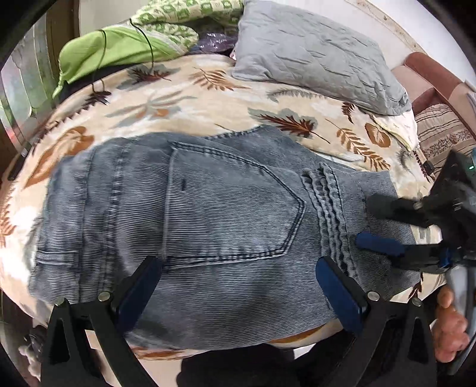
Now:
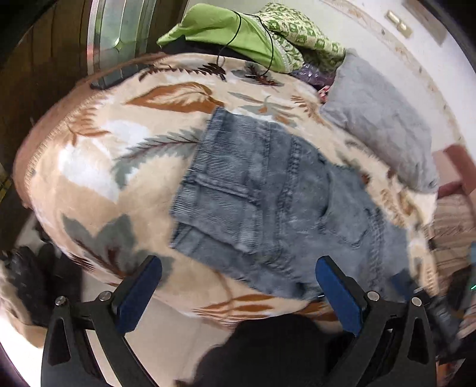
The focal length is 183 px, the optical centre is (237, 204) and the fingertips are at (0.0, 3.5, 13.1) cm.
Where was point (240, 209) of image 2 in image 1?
[59, 281]
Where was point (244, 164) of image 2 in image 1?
[64, 222]
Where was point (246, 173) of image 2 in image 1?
[65, 232]
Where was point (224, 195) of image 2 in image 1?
[51, 268]
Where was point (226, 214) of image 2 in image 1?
[51, 290]
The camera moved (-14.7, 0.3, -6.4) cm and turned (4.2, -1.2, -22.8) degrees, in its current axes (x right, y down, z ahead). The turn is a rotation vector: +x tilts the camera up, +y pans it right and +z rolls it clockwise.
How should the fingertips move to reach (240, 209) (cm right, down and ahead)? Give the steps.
Match in image 1: (59, 281)
Lens distortion: too large to triangulate
Depth: about 15.0 cm
Right of the camera = (x - centre x) * depth / focal length = (240 - 237) * 15.0 / 183 = 0.2 cm
Down from the camera = (y - centre y) * depth / focal length = (209 - 204) * 15.0 / 183 = 0.4 cm
From the fingertips = (right, down, depth) - fingertips = (0.2, 0.4, 15.0) - (0.0, 3.5, 13.1) = (0.2, -3.1, 1.9) cm
Between the fingers? no
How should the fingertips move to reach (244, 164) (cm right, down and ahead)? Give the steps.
Match in image 1: (64, 222)
Lens distortion: too large to triangulate
Depth: about 16.9 cm
Right of the camera = (x - centre x) * depth / focal length = (244 - 237) * 16.9 / 183 = 0.6 cm
Down from the camera = (y - centre y) * depth / focal length = (164 - 204) * 16.9 / 183 = -3.7 cm
From the fingertips = (right, down, depth) - fingertips = (0.6, -3.7, 16.9) - (0.0, 3.5, 13.1) = (0.6, -7.2, 3.8) cm
Between the fingers? no
